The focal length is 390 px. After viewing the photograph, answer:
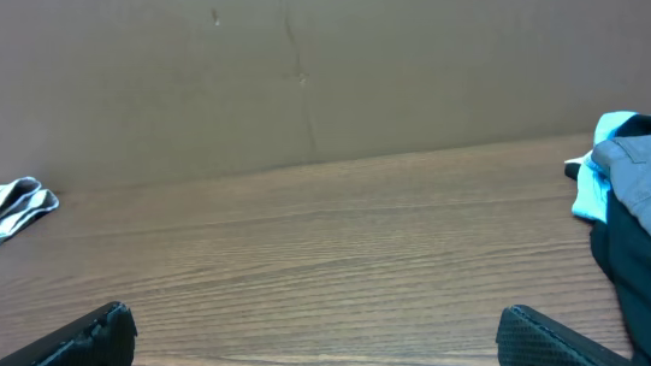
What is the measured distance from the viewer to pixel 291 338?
1.081 ft

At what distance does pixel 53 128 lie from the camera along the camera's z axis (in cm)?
66.3

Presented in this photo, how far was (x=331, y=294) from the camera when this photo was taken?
1.219 ft

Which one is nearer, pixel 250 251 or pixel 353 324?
pixel 353 324

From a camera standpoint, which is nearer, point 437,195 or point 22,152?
point 437,195

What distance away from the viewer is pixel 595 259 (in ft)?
1.155

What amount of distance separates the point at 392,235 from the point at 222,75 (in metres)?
0.359

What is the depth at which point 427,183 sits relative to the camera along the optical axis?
531 mm

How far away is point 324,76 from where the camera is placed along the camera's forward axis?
587 millimetres

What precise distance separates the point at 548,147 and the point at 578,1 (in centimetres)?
19.4

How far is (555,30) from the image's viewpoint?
53.4cm

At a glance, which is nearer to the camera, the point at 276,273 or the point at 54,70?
the point at 276,273

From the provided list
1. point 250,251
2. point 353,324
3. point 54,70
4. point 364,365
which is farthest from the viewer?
point 54,70

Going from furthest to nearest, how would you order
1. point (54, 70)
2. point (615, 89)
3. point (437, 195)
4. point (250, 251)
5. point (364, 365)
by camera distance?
point (54, 70) > point (615, 89) > point (437, 195) > point (250, 251) > point (364, 365)

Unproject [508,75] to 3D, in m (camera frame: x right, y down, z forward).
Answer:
(0.262, -0.155, 0.564)

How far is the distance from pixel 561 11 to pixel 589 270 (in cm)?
36.3

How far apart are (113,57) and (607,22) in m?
0.706

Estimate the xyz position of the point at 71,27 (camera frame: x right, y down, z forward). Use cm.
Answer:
(-38.3, -23.5, 57.4)

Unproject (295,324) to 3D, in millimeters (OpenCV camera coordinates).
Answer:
(-27, 125, 344)

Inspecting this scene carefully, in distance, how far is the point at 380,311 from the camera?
0.341 metres

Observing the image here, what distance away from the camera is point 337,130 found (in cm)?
62.5

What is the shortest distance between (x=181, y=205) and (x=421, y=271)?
389 millimetres
